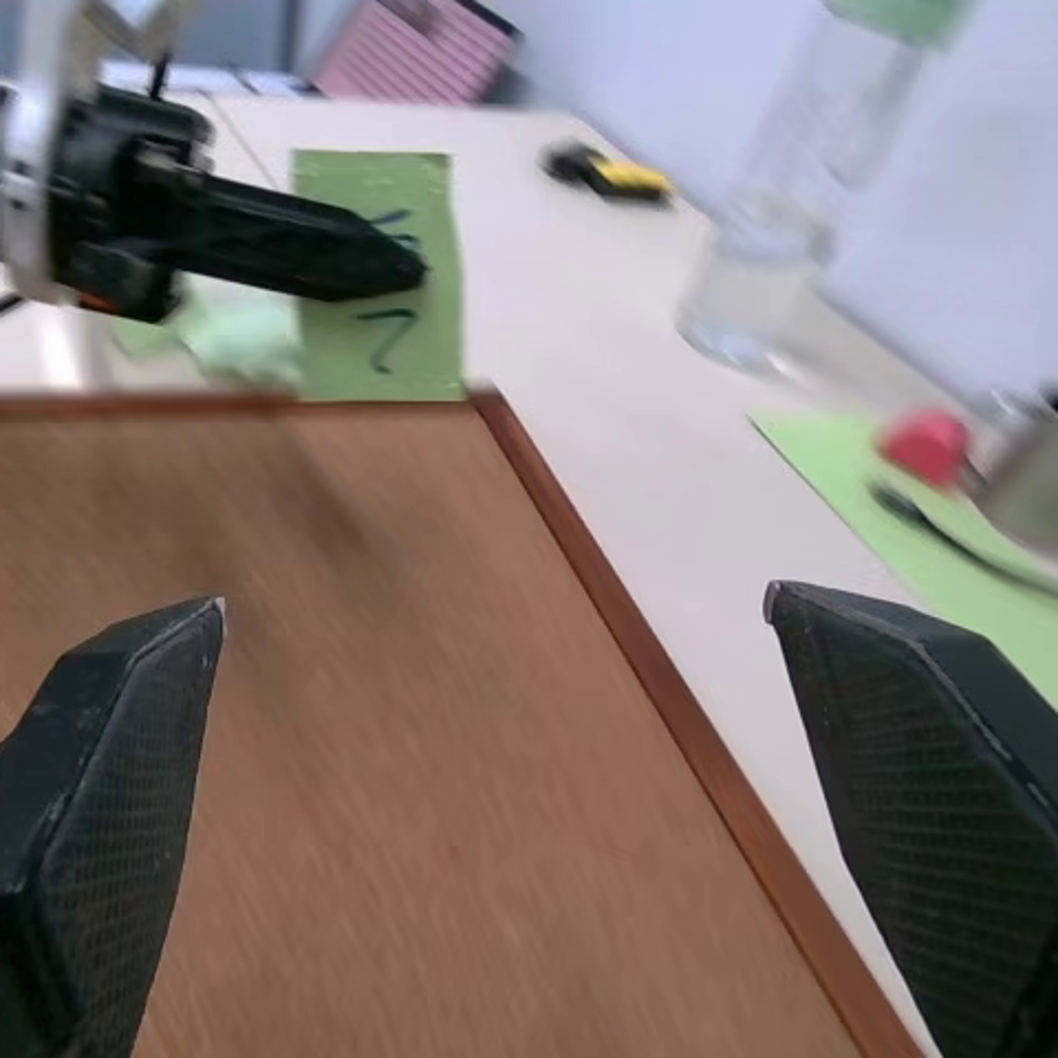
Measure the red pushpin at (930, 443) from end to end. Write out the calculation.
True span ≈ 4.4 cm
Edges: (894, 426), (967, 462)
Span in the image = √((967 − 894)² + (462 − 426)²) = 81 px
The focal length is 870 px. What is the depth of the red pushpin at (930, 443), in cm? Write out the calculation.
Depth = focal length × true span ÷ span in the image = 870 × 4.4 ÷ 81 = 47.3 cm
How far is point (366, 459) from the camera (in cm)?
39.0
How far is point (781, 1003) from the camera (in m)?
0.246
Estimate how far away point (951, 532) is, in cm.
47.4
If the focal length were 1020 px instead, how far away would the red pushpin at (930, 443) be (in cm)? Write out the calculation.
Depth = focal length × true span ÷ span in the image = 1020 × 4.4 ÷ 81 = 55.4 cm
